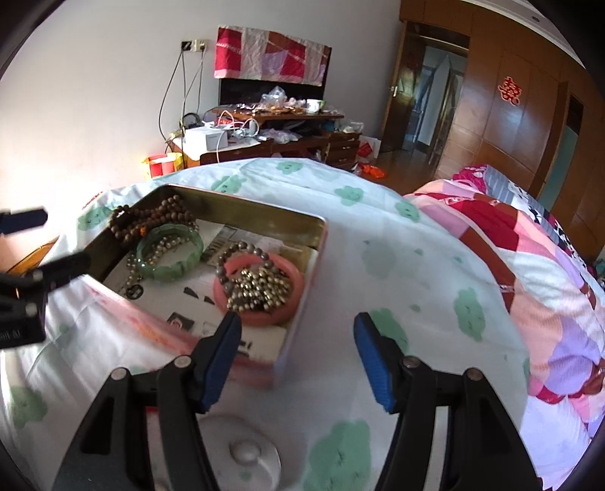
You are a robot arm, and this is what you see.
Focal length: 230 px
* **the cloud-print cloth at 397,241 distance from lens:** 274 mm
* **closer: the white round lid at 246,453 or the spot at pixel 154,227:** the white round lid at 246,453
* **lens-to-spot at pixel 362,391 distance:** 141 mm
